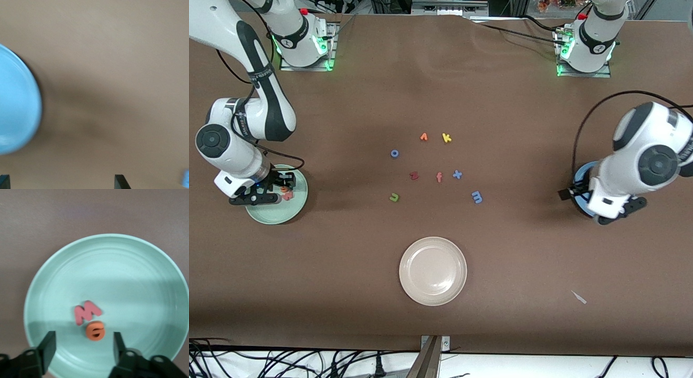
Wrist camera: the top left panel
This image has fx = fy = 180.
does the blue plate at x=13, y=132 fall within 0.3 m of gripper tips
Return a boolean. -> True
